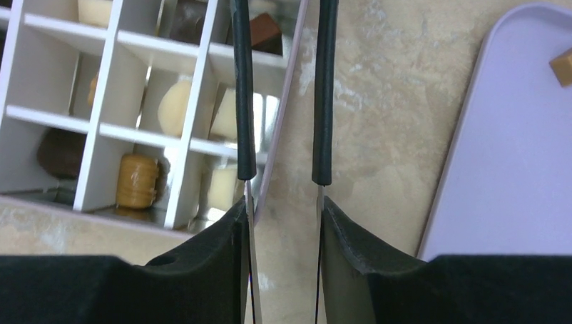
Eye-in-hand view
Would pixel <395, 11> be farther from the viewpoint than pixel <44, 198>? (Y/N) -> Y.
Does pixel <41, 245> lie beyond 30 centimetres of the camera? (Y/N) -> N.
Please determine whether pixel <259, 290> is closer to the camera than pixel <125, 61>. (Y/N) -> N.
